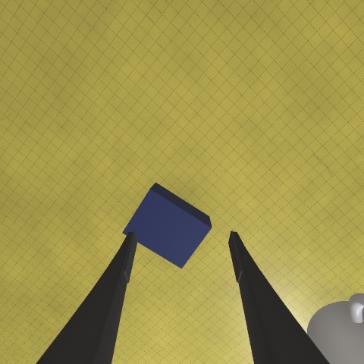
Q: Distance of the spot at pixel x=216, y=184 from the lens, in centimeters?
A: Depth: 17.9 cm.
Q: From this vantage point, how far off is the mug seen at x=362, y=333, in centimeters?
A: I'd estimate 16.4 cm.
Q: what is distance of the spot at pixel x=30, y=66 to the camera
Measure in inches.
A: 6.6 in.
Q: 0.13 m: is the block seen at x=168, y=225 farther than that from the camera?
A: Yes.
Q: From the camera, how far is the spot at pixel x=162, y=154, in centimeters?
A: It's about 17.6 cm away.
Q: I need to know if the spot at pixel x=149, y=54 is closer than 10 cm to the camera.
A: No.
